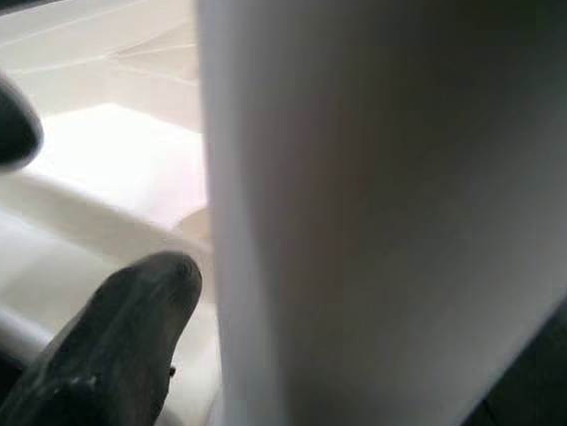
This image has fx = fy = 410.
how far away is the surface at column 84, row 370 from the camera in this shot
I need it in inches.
2.1in.
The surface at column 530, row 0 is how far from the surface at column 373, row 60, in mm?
19mm.
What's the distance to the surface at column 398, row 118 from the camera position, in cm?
5.6cm.
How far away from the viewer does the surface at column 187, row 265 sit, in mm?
84mm.
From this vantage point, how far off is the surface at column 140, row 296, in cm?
6.8cm.
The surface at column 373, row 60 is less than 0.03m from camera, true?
No.
